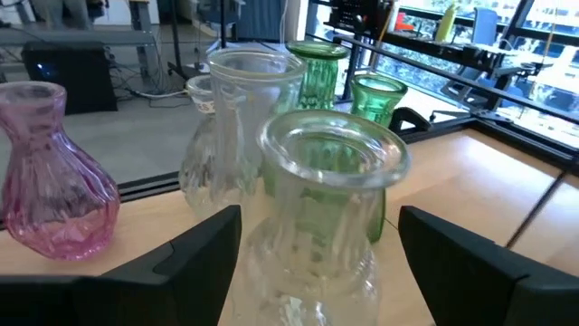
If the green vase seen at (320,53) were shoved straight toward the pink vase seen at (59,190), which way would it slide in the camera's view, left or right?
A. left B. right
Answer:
A
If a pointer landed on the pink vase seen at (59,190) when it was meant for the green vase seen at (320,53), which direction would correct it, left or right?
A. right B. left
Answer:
A
